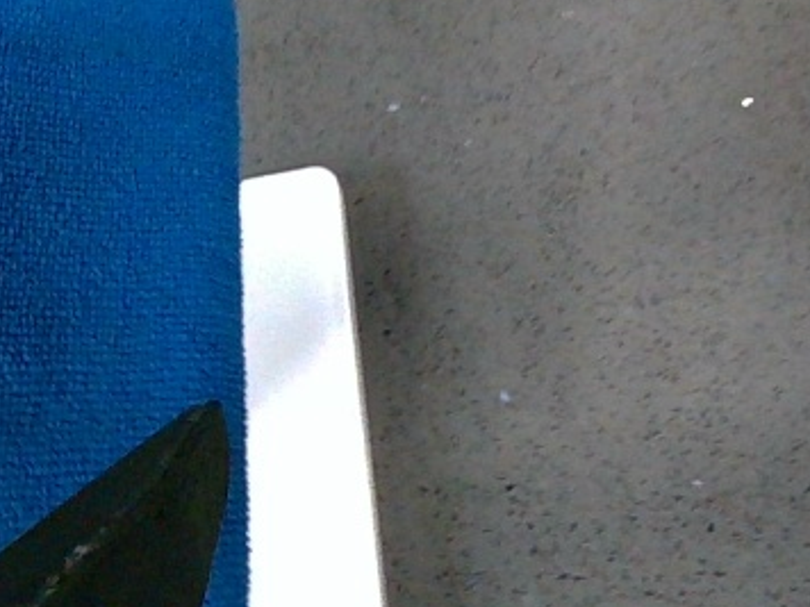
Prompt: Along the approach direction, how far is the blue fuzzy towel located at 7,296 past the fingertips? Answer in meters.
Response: 0.071 m from the fingertips.

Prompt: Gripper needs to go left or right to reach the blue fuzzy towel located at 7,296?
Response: My answer: left.

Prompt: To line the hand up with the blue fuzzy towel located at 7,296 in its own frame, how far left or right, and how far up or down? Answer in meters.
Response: It's 0.105 m left and 0.026 m down.

